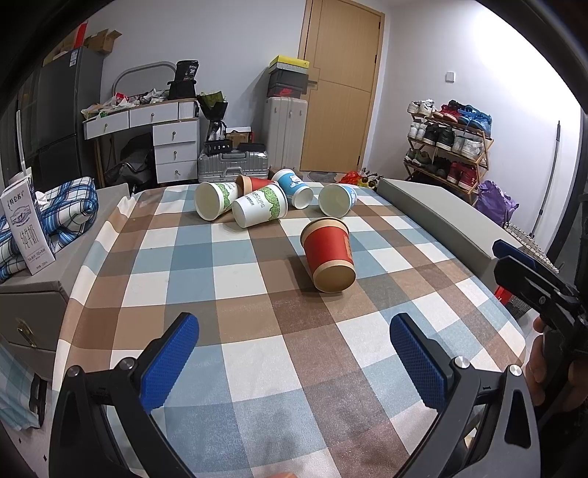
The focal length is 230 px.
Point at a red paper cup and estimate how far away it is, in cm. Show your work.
Pixel: (325, 238)
Edge pixels: (321, 218), (334, 292)
Size in the image = √((334 − 321)² + (292 − 218)²) = 75 px
Physical size ≈ 10.1 cm
Distance from the camera = focal length × physical size / size in the image = 230 × 10.1 / 75 = 31.0 cm
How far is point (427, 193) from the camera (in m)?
0.605
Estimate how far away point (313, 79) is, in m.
1.716
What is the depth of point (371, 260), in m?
0.360
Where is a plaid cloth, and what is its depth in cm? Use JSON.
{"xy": [294, 379], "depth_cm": 18.6}
